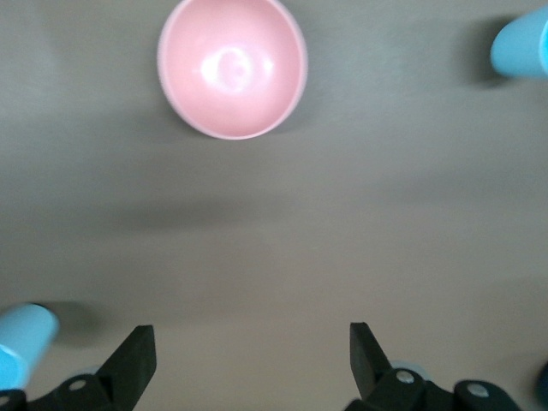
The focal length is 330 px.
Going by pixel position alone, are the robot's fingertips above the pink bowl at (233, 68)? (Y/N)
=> N
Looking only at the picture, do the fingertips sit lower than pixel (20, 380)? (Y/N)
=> N
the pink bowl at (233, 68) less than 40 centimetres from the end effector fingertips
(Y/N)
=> Y
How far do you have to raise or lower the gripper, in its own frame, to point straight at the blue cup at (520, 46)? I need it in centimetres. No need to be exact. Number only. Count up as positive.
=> 20
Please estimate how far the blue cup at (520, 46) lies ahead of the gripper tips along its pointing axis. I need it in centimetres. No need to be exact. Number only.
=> 18
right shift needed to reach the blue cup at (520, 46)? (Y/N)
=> Y
